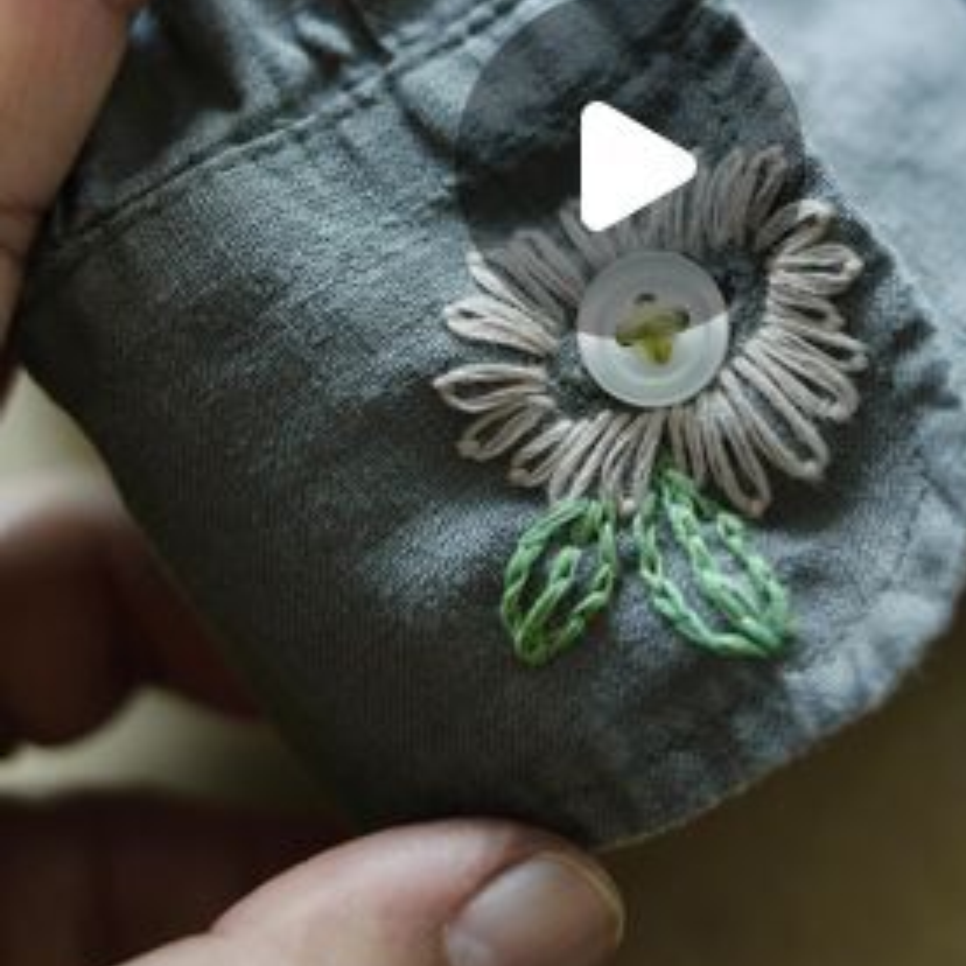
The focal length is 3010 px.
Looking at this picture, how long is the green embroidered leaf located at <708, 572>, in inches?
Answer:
0.6 inches
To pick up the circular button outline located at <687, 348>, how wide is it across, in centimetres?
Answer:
1.2 centimetres
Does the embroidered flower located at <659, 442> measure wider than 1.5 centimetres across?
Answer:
yes
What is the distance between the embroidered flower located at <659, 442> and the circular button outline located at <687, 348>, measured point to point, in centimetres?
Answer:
0.7 centimetres
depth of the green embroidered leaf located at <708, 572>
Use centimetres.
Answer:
22.3 centimetres
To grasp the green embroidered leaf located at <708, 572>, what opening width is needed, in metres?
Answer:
0.009 metres
